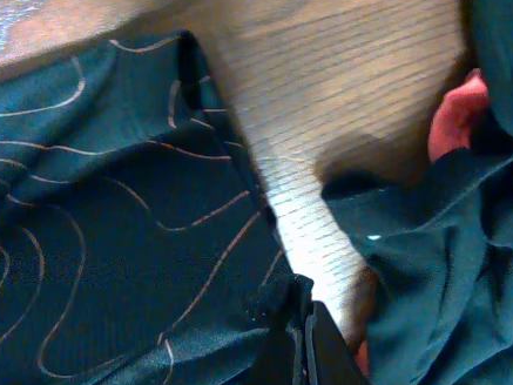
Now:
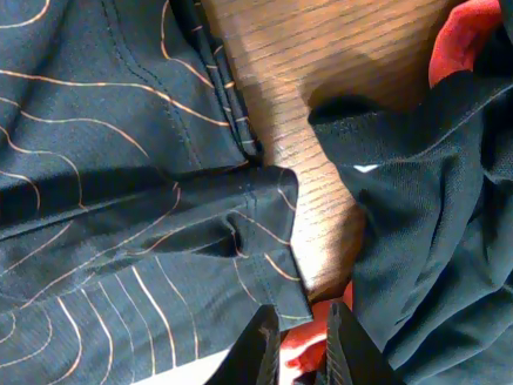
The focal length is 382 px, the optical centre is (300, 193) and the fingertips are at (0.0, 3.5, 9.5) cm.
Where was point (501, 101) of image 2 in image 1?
[495, 177]
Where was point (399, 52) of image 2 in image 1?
[401, 131]
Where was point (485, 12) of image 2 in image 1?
[476, 95]
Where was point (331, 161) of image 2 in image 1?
[343, 230]
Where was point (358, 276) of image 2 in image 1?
[371, 337]
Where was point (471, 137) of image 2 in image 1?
[470, 208]
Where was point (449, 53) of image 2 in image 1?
[446, 131]
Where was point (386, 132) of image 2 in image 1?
[392, 206]
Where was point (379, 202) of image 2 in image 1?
[389, 266]
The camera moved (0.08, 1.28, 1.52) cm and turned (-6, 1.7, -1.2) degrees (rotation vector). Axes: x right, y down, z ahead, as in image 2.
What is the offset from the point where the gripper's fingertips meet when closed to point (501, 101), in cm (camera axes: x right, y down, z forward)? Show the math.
Match in image 1: (495, 177)
Lens distortion: small
With the camera's turn undone = (495, 177) rotated by (6, -1.7, 1.2) degrees = (483, 141)
Disparity in y = 141 - 101 = 40 px
Pixels from centre = 141 - 193 = -52 px
Depth = (focal length * move down - pixels from centre * move ahead) / disparity = (382 * 1.28 - (-52) * 1.52) / 40 = (488.96 - (-79.04)) / 40 = 568 / 40 = 14.2 cm
Right of the camera = (x - centre x) * depth / focal length = (501 - 300) * 14.2 / 382 = 7.5 cm
Down from the camera = (y - centre y) * depth / focal length = (101 - 193) * 14.2 / 382 = -3.4 cm
From the fingertips = (right, down, depth) - fingertips = (7.5, -3.4, 14.2) - (0.0, 3.5, 9.5) = (7.5, -6.9, 4.7) cm
If I closed now, would that point be between the fingertips? no
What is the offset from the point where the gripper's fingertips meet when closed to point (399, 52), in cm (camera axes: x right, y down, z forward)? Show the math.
Match in image 1: (401, 131)
Lens distortion: small
With the camera's turn undone = (401, 131) rotated by (6, -1.7, 1.2) degrees = (393, 92)
Disparity in y = 92 - 52 = 40 px
Pixels from centre = 92 - 193 = -101 px
Depth = (focal length * move down - pixels from centre * move ahead) / disparity = (382 * 1.28 - (-101) * 1.52) / 40 = (488.96 - (-153.52)) / 40 = 642.48 / 40 = 16.1 cm
Right of the camera = (x - centre x) * depth / focal length = (399 - 300) * 16.1 / 382 = 4.2 cm
Down from the camera = (y - centre y) * depth / focal length = (52 - 193) * 16.1 / 382 = -5.9 cm
From the fingertips = (right, down, depth) - fingertips = (4.2, -5.9, 16.1) - (0.0, 3.5, 9.5) = (4.2, -9.4, 6.6) cm
If I closed now, would that point be between the fingertips? no
